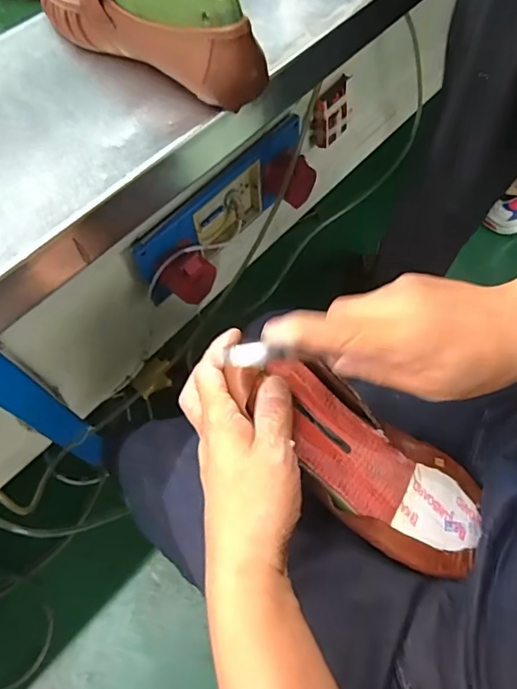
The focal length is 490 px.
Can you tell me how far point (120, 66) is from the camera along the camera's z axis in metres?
0.415

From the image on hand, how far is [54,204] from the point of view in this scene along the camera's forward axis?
35.4cm

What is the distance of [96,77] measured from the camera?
416 mm

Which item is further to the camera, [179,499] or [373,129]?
[373,129]

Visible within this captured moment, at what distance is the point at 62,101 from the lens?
405mm

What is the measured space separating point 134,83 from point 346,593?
0.454m

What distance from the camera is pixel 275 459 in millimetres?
295

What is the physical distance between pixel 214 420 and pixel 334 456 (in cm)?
9.5

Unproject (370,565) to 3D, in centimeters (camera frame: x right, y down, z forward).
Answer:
(8.4, 16.3, 39.0)

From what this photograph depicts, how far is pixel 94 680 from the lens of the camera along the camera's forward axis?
86.2 cm

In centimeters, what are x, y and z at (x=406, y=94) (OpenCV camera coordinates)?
(31.5, -53.7, 99.1)

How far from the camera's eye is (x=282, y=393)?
0.334 metres

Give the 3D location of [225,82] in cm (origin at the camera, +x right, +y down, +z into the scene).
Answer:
(-2.6, -21.0, 36.6)

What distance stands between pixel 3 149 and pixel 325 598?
1.446 feet

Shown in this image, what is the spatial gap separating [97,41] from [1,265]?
23.3 centimetres

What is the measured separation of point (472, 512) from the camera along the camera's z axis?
0.407 meters

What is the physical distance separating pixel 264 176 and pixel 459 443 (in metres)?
0.533

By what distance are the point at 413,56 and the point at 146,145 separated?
2.623 ft

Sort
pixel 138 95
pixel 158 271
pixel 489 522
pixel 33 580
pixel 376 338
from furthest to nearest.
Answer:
pixel 33 580
pixel 158 271
pixel 138 95
pixel 489 522
pixel 376 338

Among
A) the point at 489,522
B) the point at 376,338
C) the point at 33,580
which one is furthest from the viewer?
the point at 33,580

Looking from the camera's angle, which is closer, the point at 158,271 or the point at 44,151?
the point at 44,151

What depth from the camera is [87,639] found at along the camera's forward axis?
0.889 meters
